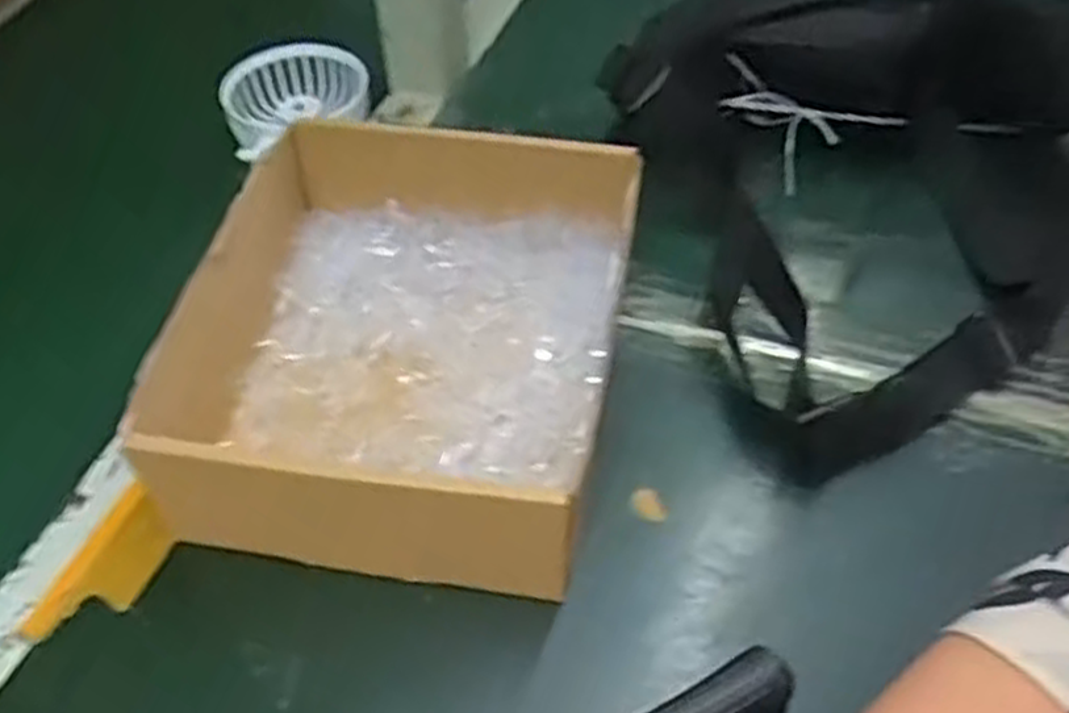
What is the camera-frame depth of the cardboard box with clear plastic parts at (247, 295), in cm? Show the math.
Opposite edges: (134, 387), (585, 465)
Real size across the line of sight ≈ 20.1 cm
Apparent size = √((585 − 134)² + (465 − 387)²) = 458 px
Focal length ≈ 990 px
Distance = focal length × real size / apparent size = 990 × 20.1 / 458 = 43.4 cm
